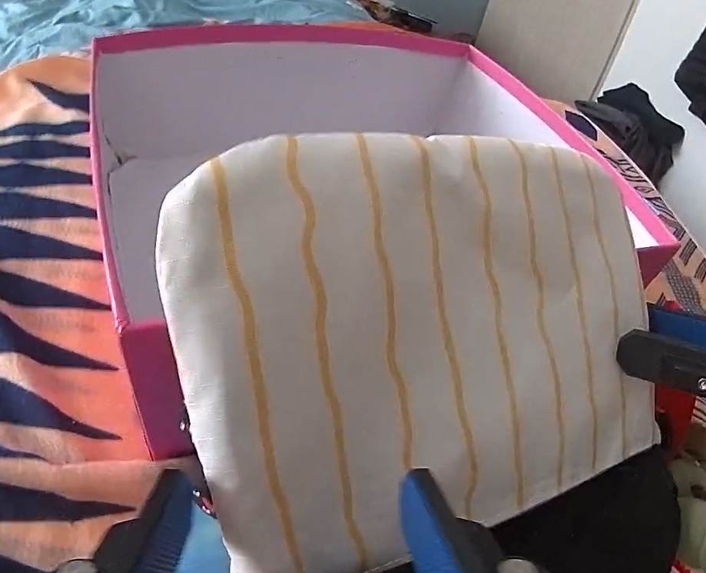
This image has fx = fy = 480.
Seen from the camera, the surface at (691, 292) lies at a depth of 40.7 cm.
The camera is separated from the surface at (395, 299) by 12.2 cm.
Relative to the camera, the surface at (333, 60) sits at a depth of 32.5 cm.
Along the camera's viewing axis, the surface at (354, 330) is 11.5 cm out.
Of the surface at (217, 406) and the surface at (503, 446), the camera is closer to the surface at (217, 406).
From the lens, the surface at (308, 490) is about 10.4 cm away.
